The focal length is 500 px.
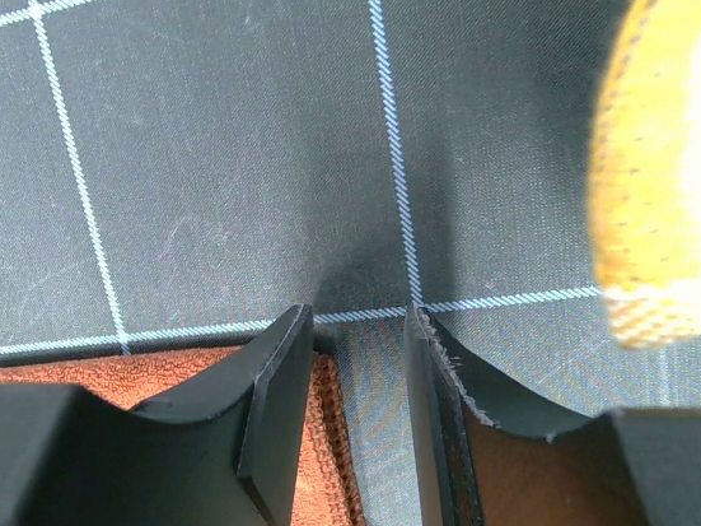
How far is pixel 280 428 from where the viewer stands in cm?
9.7

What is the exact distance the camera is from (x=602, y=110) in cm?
12.8

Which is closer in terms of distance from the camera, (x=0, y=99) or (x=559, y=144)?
(x=559, y=144)

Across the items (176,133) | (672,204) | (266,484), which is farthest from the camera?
(176,133)

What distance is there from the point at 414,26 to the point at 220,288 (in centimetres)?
9.8

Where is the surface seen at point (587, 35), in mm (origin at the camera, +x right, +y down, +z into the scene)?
(61, -58, 125)

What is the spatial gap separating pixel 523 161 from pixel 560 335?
52 millimetres

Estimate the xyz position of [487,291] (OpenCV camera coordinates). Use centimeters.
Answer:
(4.0, 0.8, 14.5)

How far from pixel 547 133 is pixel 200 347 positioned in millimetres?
128

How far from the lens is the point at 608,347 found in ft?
0.465

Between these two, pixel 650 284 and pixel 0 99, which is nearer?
pixel 650 284

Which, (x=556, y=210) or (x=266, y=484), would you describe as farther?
(x=556, y=210)

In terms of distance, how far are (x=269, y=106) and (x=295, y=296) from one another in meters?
0.058

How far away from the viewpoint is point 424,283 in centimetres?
14.9

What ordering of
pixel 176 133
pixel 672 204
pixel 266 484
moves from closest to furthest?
pixel 266 484 → pixel 672 204 → pixel 176 133

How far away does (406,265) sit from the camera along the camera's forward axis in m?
0.149

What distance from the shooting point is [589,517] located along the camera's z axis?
0.038 meters

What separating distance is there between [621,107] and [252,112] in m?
0.102

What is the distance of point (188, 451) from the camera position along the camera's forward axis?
4.9cm

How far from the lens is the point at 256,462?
0.077 meters

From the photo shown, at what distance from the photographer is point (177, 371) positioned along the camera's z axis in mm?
165

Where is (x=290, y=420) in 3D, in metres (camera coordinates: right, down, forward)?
(-0.013, 0.034, 0.108)

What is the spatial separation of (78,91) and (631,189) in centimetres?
16.7
